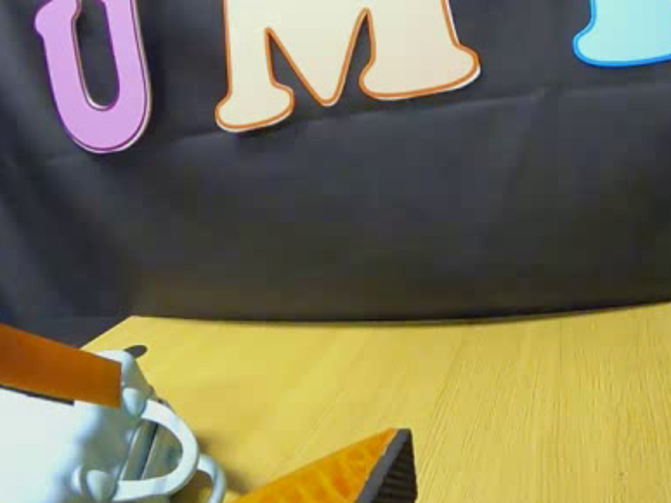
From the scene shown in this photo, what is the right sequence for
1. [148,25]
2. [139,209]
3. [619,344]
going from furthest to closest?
[139,209] → [148,25] → [619,344]

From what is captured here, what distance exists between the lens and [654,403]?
18.22 inches

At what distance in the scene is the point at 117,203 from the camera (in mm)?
905

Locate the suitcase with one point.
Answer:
[16, 476]

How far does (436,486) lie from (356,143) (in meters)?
0.470

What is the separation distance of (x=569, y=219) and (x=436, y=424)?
0.325m

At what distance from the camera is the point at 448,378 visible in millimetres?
620

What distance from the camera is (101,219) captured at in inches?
36.80

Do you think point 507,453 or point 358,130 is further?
point 358,130

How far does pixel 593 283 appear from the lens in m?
0.660

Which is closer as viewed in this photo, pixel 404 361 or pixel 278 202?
pixel 404 361

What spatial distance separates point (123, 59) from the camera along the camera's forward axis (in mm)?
791

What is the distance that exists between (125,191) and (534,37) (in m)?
0.684

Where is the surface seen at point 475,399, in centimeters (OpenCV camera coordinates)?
(14.0, 18.2, 56.8)

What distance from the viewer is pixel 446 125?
65.6cm

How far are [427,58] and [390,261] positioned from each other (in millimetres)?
304

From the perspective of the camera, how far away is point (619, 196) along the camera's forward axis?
0.603 meters

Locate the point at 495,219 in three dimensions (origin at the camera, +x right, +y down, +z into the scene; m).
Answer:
(0.199, -0.045, 0.676)
